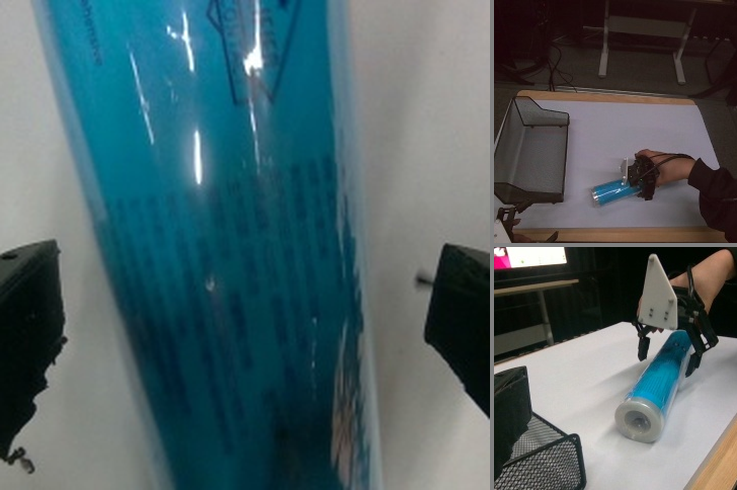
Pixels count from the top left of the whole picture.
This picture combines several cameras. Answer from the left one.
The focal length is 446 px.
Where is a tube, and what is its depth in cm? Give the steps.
Location: (237, 245)
Edge pixels: (103, 256), (352, 227)
Size in pixels = √((352 - 103)² + (256 - 227)²) = 251 px
True size ≈ 4.4 cm
Depth = focal length × true size / size in pixels = 446 × 4.4 / 251 = 7.8 cm
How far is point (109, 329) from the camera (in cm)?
13.7
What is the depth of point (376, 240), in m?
0.141
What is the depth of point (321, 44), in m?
0.066
